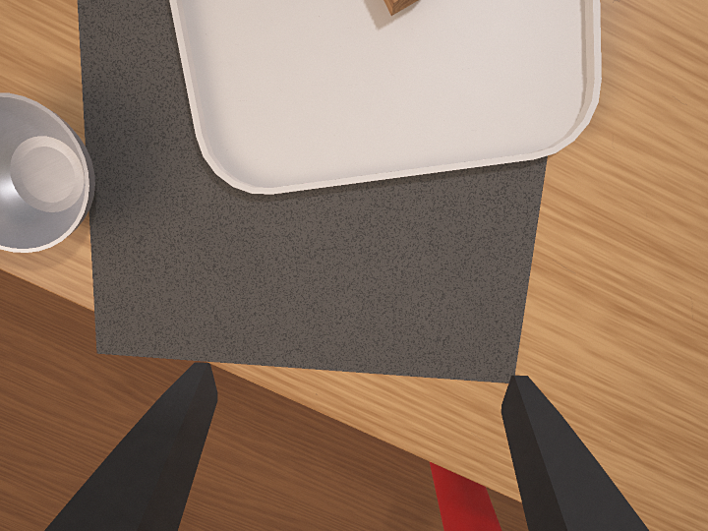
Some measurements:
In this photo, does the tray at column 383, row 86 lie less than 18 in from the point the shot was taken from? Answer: Yes
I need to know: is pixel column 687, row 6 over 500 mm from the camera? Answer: No
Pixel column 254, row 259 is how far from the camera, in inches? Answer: Close to 15.6 in.
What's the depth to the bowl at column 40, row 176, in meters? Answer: About 0.382 m.
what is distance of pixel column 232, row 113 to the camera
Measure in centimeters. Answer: The depth is 36.8 cm.
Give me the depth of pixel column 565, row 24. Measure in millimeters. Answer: Looks like 348 mm.
